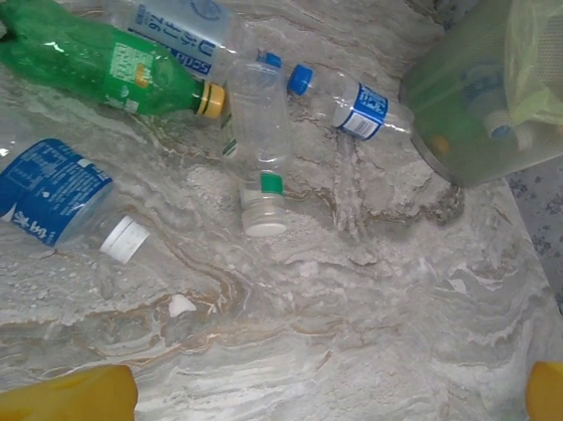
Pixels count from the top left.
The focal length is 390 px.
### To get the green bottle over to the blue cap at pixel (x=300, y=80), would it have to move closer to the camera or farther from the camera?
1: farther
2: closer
1

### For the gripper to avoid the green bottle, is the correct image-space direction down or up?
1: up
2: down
2

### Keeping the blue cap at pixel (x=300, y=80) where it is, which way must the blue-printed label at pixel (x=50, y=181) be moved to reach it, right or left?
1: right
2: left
1

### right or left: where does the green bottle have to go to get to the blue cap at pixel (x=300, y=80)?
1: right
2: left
1

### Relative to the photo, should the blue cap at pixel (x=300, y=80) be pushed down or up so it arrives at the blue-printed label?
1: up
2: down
2

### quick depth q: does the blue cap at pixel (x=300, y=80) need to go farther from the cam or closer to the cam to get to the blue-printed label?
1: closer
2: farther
1

